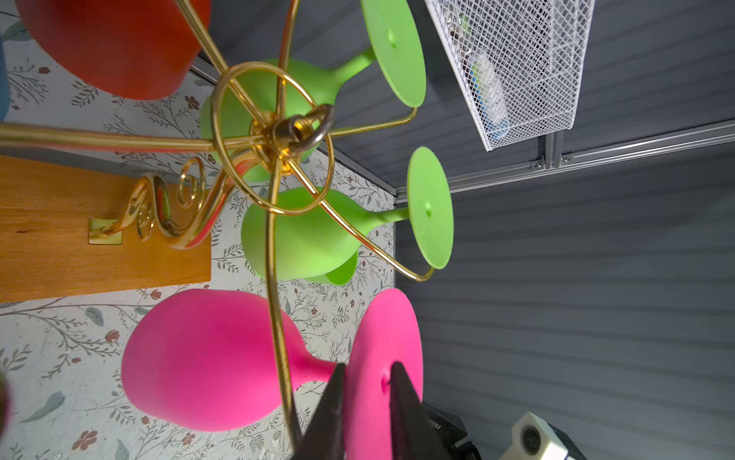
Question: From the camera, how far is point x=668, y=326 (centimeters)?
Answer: Roughly 53.2 cm.

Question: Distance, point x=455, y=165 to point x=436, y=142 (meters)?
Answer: Roughly 0.146 m.

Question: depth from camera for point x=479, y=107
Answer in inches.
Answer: Roughly 13.0 in.

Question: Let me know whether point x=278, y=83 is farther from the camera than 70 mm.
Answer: Yes.

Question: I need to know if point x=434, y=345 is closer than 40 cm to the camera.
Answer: No.

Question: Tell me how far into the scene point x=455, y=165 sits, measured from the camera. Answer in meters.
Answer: Roughly 0.750 m.

